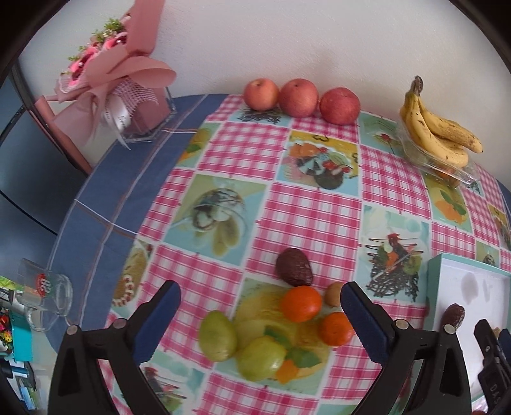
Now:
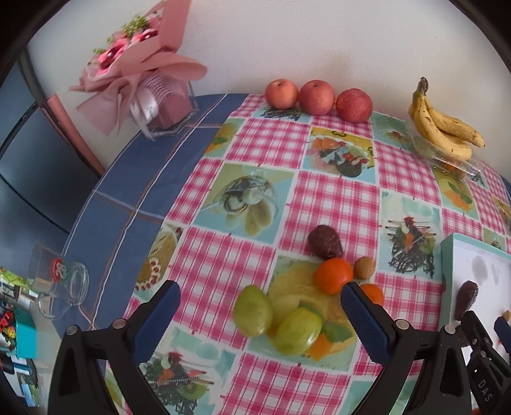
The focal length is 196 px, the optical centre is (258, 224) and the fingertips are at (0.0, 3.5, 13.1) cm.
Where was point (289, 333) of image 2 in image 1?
[250, 361]
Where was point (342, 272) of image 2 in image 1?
[311, 298]
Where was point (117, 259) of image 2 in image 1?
[96, 272]
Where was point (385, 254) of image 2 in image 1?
[363, 276]
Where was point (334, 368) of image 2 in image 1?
[302, 392]
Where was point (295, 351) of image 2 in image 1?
[259, 377]
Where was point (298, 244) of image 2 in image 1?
[266, 266]
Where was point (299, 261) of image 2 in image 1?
[266, 285]
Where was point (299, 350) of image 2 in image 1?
[263, 375]
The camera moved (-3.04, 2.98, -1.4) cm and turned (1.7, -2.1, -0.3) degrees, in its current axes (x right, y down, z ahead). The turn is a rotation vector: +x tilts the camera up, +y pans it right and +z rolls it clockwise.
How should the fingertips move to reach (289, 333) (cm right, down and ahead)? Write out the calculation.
Match in image 1: (250, 361)
Lens distortion: too large to triangulate
Estimated depth ≈ 15.6 cm
Right of the camera ≈ 2.7 cm
Down from the camera ≈ 9.8 cm
From the fingertips = (right, down, depth) − fingertips = (2.7, 9.8, 15.6) − (0.0, 3.5, 13.1) = (2.7, 6.3, 2.5) cm
Between the fingers? no
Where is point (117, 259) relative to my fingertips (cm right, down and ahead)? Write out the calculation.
Match in image 1: (96, 272)
Lens distortion: too large to triangulate
Estimated depth ≈ 25.1 cm
Right of the camera ≈ -22.7 cm
Down from the camera ≈ 5.5 cm
From the fingertips = (right, down, depth) − fingertips = (-22.7, 5.5, 25.1) − (0.0, 3.5, 13.1) = (-22.7, 2.0, 12.0) cm
Between the fingers? no
